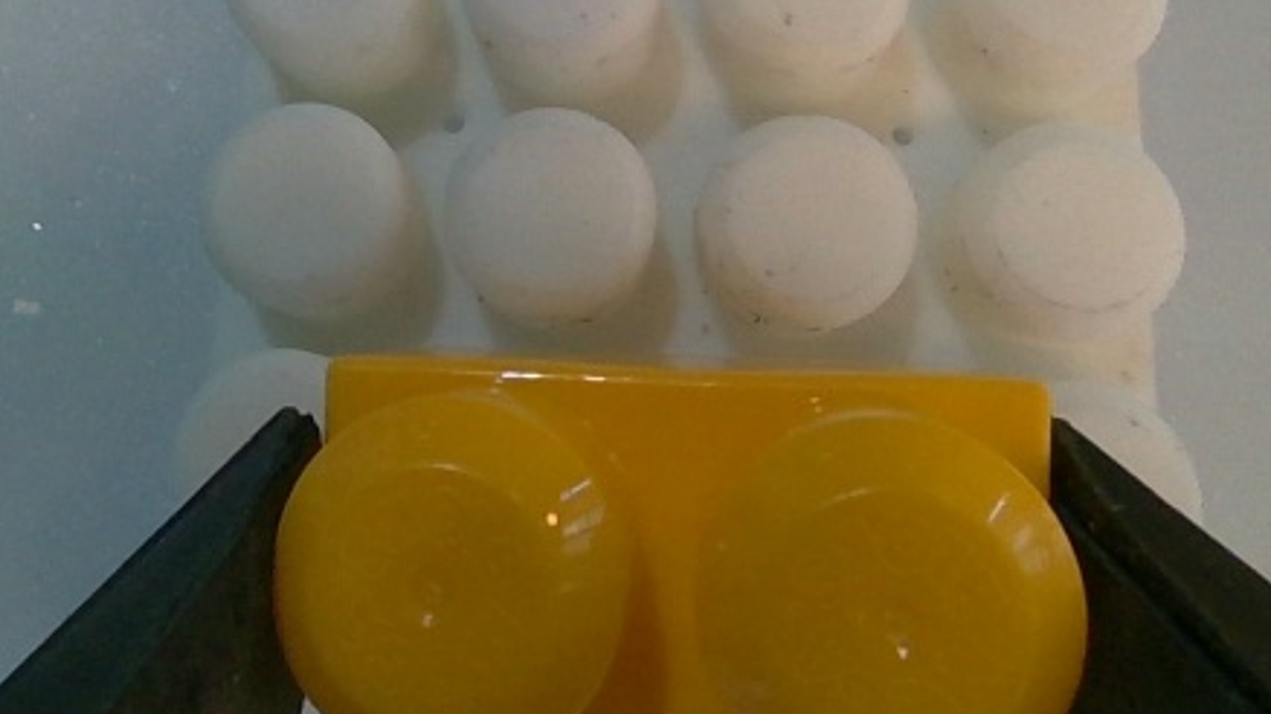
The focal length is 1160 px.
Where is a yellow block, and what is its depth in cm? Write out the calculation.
Pixel: (813, 567)
Opposite edges: (278, 568), (1082, 596)
Apparent size = √((1082 − 278)² + (596 − 568)²) = 804 px
Real size ≈ 5.5 cm
Distance = focal length × real size / apparent size = 1160 × 5.5 / 804 = 7.9 cm
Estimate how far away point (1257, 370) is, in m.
0.161
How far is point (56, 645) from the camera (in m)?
0.071
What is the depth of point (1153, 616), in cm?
7.8
